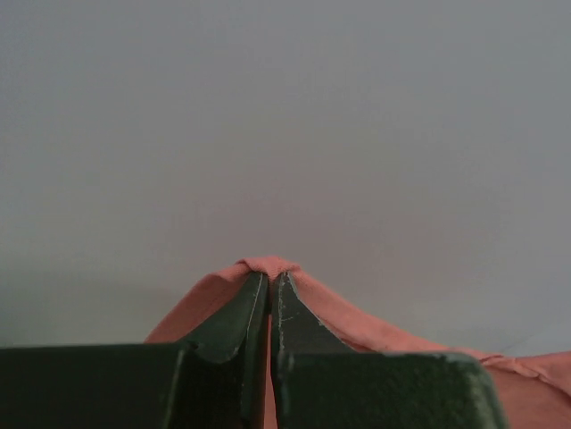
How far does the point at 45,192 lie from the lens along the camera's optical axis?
260 mm

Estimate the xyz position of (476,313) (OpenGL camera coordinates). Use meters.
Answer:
(0.318, -0.164, -0.591)

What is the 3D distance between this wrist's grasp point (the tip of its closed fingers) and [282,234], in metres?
0.194

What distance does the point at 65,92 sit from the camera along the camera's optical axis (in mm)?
210

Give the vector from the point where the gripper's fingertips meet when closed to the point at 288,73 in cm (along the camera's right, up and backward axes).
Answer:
(0.6, 11.9, -7.9)

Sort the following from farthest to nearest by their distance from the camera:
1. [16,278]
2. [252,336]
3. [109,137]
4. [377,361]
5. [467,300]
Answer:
[467,300]
[16,278]
[109,137]
[252,336]
[377,361]

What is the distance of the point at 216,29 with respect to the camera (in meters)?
0.200

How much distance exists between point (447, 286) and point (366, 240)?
7.69 inches

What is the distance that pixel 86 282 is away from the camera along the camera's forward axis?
0.345 m

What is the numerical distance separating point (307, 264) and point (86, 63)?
273 millimetres

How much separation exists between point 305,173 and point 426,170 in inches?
4.45

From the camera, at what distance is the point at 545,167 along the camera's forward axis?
13.70 inches

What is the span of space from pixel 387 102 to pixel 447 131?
67 millimetres

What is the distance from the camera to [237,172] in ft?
0.907

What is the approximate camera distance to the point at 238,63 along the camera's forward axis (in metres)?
0.217

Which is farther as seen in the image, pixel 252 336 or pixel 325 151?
pixel 325 151

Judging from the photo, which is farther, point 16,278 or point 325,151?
point 16,278

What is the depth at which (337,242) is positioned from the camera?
367 mm

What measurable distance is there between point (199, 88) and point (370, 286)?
327 millimetres

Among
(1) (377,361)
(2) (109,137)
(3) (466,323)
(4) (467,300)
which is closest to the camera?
(1) (377,361)

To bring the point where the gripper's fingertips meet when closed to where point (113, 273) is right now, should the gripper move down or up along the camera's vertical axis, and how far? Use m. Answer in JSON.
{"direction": "down", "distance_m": 0.031}

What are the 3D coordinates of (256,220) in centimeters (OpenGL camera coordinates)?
(-3.2, -0.3, -32.0)

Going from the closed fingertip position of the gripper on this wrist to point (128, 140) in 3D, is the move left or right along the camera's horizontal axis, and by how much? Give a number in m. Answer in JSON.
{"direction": "left", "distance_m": 0.105}

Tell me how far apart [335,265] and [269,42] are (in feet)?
0.837

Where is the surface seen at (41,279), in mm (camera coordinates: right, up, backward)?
(-240, -59, -331)

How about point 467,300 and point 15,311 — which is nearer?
point 15,311

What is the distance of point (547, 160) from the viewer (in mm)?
341
